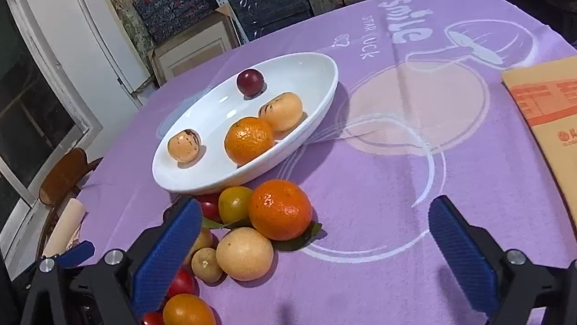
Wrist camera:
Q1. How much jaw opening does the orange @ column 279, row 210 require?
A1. It's about 45 mm across.

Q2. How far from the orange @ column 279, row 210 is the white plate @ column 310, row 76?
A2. About 214 mm.

